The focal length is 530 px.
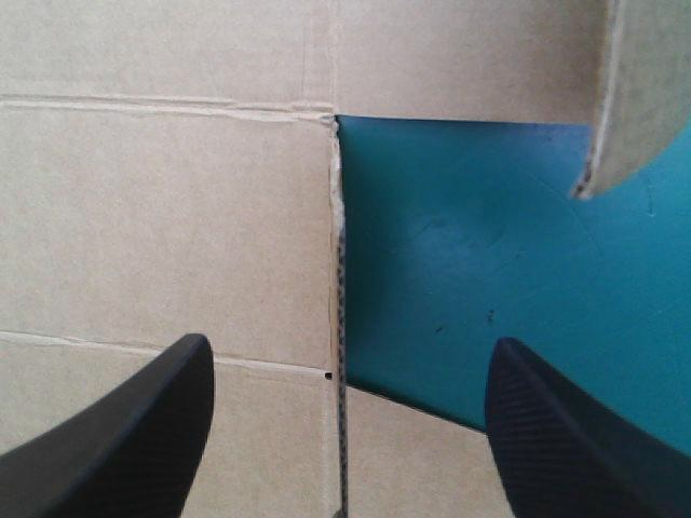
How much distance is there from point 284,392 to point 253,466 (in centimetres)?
4.1

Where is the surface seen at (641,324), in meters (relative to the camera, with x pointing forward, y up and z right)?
(0.177, -0.030, 0.098)

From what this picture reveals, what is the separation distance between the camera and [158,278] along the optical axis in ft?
0.674

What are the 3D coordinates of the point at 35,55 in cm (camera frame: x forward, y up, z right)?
(18.6, 6.2, -10.7)

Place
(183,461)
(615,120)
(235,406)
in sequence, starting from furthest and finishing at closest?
(235,406), (615,120), (183,461)

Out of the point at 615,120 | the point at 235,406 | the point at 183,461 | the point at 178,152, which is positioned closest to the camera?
the point at 183,461

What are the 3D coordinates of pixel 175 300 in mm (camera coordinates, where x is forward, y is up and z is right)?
(207, -26, -65)

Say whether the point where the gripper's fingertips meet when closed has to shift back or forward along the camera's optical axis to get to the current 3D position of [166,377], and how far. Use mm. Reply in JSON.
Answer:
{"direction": "back", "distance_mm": 26}

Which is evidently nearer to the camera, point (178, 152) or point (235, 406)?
point (178, 152)

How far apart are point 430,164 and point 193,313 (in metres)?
0.107

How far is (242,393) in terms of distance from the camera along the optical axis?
215 millimetres

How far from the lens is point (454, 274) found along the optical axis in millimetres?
183

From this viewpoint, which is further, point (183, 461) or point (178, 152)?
point (178, 152)

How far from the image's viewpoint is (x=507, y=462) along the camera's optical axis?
10.8 cm

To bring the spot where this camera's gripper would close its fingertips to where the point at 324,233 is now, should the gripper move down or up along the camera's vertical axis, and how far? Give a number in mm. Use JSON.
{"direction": "up", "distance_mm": 32}

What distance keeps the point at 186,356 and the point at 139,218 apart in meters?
0.109

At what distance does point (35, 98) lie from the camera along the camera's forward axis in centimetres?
19.1

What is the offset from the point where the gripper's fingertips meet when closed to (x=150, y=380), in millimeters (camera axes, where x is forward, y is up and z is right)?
(-27, 6, -36)

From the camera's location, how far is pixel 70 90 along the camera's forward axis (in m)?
0.188

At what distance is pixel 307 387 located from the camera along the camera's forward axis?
0.209 m

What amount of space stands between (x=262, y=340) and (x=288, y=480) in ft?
0.217

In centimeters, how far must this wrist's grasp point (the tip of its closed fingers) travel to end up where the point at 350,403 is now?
9.1

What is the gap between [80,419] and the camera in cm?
8.3

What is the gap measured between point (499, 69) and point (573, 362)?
10.2 centimetres

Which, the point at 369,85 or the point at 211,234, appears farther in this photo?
the point at 211,234

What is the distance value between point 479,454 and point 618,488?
14.7cm

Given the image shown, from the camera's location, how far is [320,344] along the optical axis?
0.660ft
